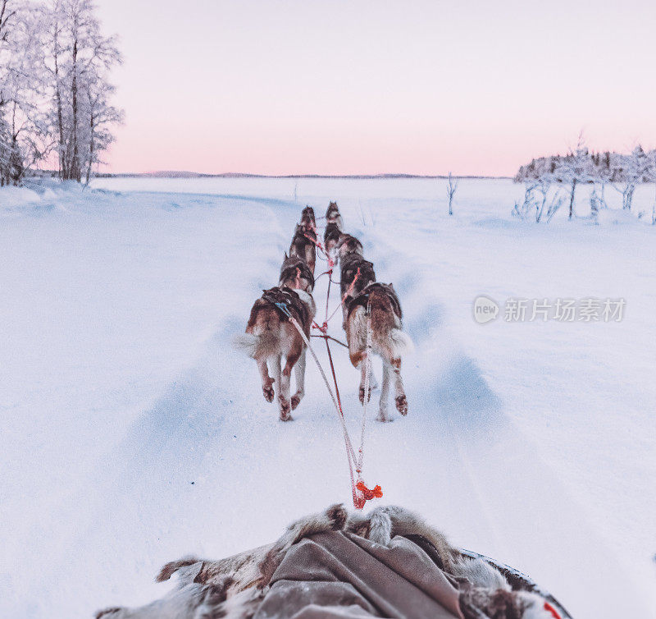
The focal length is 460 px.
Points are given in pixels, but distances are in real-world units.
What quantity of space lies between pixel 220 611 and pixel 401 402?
224 cm

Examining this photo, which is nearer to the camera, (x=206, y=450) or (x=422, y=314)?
(x=206, y=450)

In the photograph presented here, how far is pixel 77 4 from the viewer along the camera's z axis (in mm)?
20703

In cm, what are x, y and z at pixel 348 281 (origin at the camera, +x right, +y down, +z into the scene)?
(22, -30, 499)

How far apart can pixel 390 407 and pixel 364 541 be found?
235 centimetres

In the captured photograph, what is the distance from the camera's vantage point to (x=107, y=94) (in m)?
23.1

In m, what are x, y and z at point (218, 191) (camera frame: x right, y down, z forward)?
(-8.53, -9.17, 36.12)

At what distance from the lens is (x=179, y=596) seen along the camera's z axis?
1.29m

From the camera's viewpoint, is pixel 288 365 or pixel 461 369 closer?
pixel 288 365

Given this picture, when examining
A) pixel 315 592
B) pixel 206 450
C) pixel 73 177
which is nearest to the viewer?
pixel 315 592

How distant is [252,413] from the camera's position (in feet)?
11.5

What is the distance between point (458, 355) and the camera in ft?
13.8

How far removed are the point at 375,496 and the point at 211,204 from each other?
1977cm

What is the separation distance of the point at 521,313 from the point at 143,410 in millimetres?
4335

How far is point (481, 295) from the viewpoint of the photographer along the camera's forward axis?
621cm

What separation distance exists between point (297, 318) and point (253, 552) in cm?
199

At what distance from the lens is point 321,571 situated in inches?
46.6

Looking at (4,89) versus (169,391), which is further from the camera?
(4,89)

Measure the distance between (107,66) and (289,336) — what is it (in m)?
24.7

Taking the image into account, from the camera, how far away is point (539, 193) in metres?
28.1

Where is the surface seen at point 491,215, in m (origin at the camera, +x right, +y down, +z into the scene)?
(6.17, -3.54, 17.50)

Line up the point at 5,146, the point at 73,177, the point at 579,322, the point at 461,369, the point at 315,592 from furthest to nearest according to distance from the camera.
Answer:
1. the point at 73,177
2. the point at 5,146
3. the point at 579,322
4. the point at 461,369
5. the point at 315,592

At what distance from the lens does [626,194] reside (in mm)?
17281
